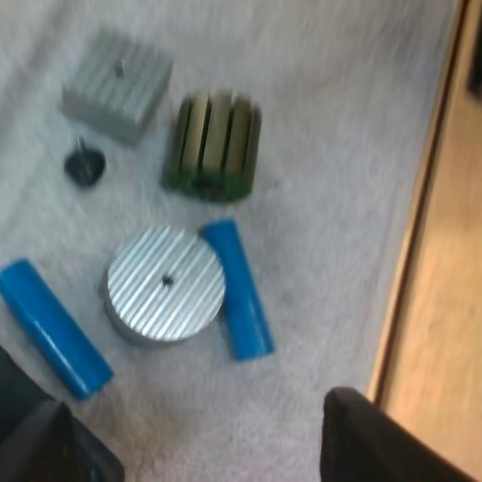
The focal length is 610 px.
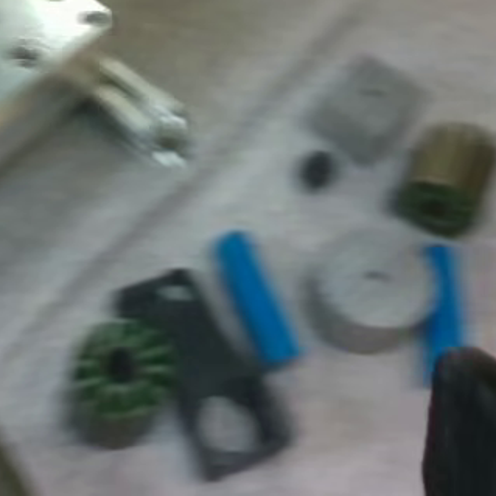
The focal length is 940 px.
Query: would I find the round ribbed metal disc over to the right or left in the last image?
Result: Right.
